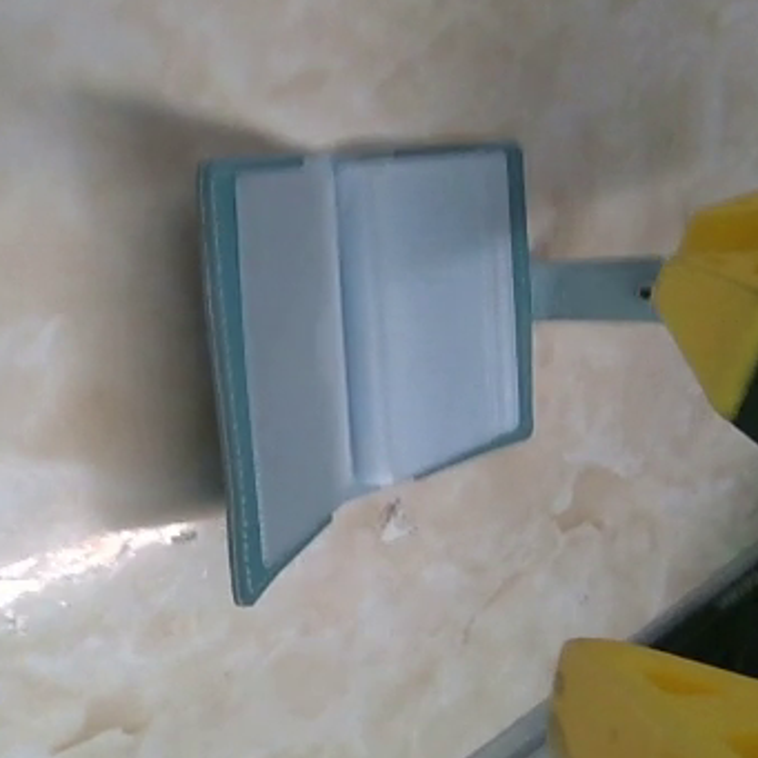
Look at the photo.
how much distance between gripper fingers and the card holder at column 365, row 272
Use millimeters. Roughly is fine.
Roughly 173 millimeters

